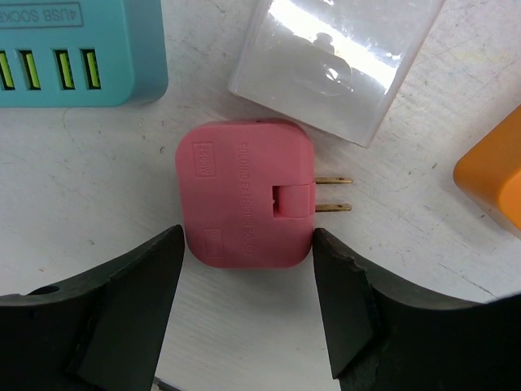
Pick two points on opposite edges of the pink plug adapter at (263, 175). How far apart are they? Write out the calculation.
Actual size ≈ 6.3 cm
Endpoints: (262, 122), (266, 267)
Size in pixels = √((266 - 262)² + (267 - 122)²) = 145 px
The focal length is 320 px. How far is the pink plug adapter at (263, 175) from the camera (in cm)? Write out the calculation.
Depth = focal length · actual size / size in pixels = 320 · 6.3 / 145 = 13.9 cm
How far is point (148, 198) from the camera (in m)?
0.154
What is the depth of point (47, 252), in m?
0.171
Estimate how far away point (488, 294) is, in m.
0.160
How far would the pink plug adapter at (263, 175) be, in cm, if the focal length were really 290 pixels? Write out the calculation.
Depth = focal length · actual size / size in pixels = 290 · 6.3 / 145 = 12.6 cm
